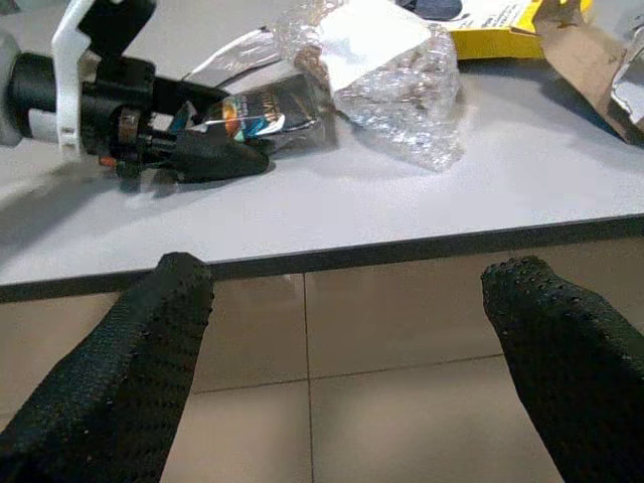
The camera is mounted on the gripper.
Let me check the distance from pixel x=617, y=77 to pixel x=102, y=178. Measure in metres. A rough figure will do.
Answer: ~0.31 m
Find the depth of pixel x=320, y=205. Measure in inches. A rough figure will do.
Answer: That's 9 in.
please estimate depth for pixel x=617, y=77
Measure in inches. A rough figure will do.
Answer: The camera is 8 in from pixel x=617, y=77.
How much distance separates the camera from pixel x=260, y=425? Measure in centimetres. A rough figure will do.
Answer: I'd estimate 83 cm.
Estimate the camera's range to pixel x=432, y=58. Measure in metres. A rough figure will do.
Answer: It's roughly 0.23 m from the lens.
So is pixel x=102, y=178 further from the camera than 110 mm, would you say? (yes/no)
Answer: yes
